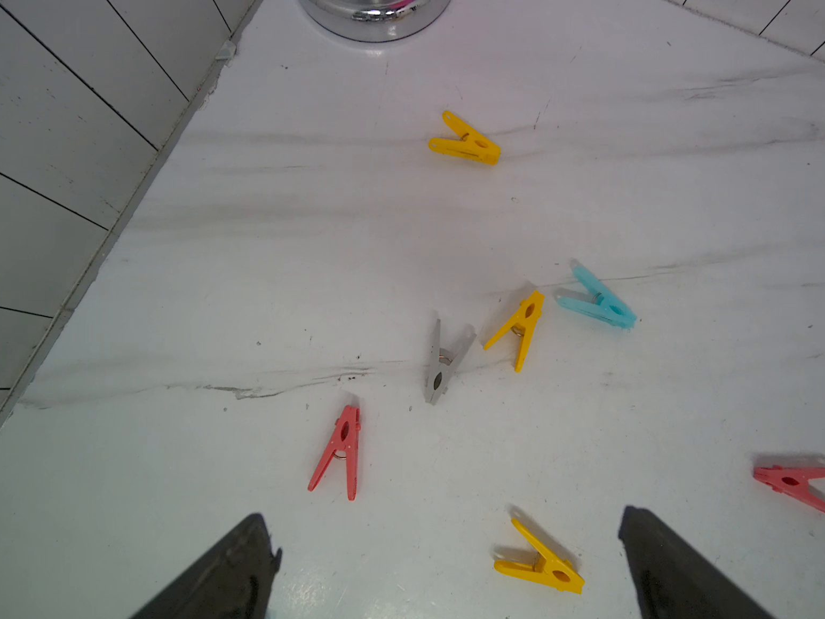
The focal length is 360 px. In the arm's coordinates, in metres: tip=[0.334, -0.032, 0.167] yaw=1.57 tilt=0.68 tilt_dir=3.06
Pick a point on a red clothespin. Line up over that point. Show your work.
Red clothespin: pixel (343, 441)
Where the gripper would land: (419, 448)
Error right in the image: about -0.051 m
Error up in the image: about 0.006 m
Image right, in the arm's axes = (cos(yaw), sin(yaw)) = (cos(1.57), sin(1.57)) = (0.001, 1.000)
Image up, in the arm's axes = (-sin(yaw), cos(yaw)) = (-1.000, 0.001)
Move = error right * image right + error up * image up = -0.051 * (0.001, 1.000) + 0.006 * (-1.000, 0.001) = (-0.006, -0.051) m
Goal = tip + move = (0.334, -0.032) + (-0.006, -0.051) = (0.328, -0.083) m
Length of the move = sqrt((-0.006)^2 + (-0.051)^2) = 0.051 m
Already lined up (within 0.02 m)? 0.051 >= 0.02, so no
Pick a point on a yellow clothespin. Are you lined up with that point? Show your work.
Yellow clothespin: pixel (472, 148)
Where the gripper would land: (419, 448)
Error right in the image: about 0.039 m
Error up in the image: about 0.211 m
Image right, in the arm's axes = (cos(yaw), sin(yaw)) = (cos(1.57), sin(1.57)) = (0.001, 1.000)
Image up, in the arm's axes = (-sin(yaw), cos(yaw)) = (-1.000, 0.001)
Move = error right * image right + error up * image up = 0.039 * (0.001, 1.000) + 0.211 * (-1.000, 0.001) = (-0.211, 0.039) m
Goal = tip + move = (0.334, -0.032) + (-0.211, 0.039) = (0.123, 0.007) m
Length of the move = sqrt((-0.211)^2 + 0.039^2) = 0.215 m
Lined up (within 0.02 m)? 0.215 >= 0.02, so no
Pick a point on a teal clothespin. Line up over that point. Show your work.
Teal clothespin: pixel (607, 308)
Where the gripper would land: (419, 448)
Error right in the image: about 0.135 m
Error up in the image: about 0.091 m
Image right, in the arm's axes = (cos(yaw), sin(yaw)) = (cos(1.57), sin(1.57)) = (0.001, 1.000)
Image up, in the arm's axes = (-sin(yaw), cos(yaw)) = (-1.000, 0.001)
Move = error right * image right + error up * image up = 0.135 * (0.001, 1.000) + 0.091 * (-1.000, 0.001) = (-0.091, 0.135) m
Goal = tip + move = (0.334, -0.032) + (-0.091, 0.135) = (0.243, 0.103) m
Length of the move = sqrt((-0.091)^2 + 0.135^2) = 0.163 m
Already lined up (within 0.02 m)? 0.163 >= 0.02, so no
